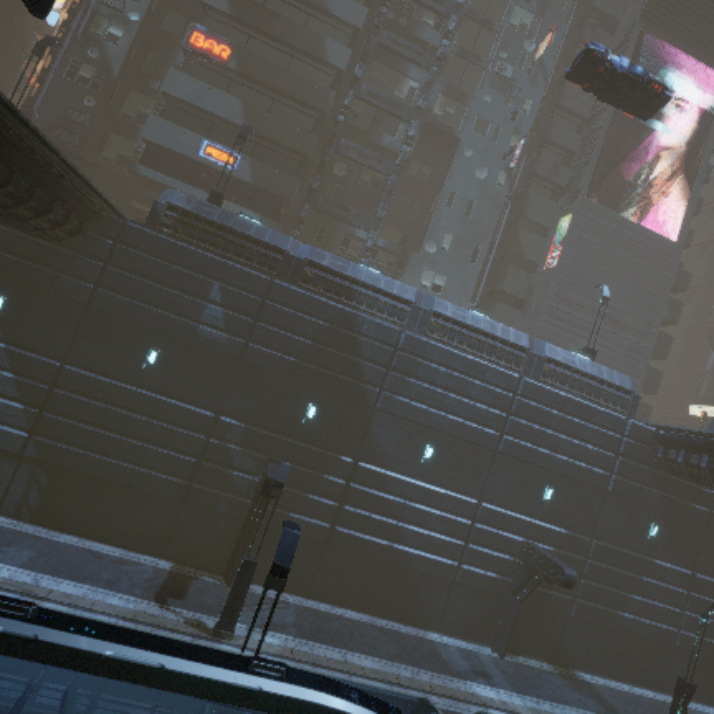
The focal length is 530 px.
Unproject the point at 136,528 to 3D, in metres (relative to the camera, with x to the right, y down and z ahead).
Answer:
(-8.47, 6.64, 21.66)

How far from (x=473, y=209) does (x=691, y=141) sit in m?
20.8

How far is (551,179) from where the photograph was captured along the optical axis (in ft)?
129

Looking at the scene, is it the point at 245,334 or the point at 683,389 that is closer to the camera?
the point at 245,334

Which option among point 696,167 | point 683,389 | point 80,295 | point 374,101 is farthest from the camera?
point 683,389

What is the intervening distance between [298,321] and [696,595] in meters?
23.5

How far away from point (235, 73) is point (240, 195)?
7362 millimetres

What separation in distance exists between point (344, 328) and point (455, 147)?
73.2 ft

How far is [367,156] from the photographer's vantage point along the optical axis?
37.4 meters

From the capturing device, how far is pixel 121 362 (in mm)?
21684

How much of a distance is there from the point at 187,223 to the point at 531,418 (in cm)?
1726

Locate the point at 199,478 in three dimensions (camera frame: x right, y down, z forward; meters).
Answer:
(-6.15, 4.80, 21.81)

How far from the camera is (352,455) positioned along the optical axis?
22898mm

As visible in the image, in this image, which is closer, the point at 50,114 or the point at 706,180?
the point at 50,114

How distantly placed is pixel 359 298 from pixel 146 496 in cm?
1169

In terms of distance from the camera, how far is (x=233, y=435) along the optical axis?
22025mm

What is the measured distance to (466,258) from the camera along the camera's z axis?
36.8 meters

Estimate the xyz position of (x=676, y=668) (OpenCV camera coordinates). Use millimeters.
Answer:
(15749, 15278, 24931)

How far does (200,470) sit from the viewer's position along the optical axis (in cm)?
2183

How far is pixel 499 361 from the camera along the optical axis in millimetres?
24199

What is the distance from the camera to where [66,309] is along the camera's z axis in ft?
70.4

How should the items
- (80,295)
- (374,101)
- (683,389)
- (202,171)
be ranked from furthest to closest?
(683,389) → (374,101) → (202,171) → (80,295)

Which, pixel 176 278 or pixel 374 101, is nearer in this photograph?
pixel 176 278
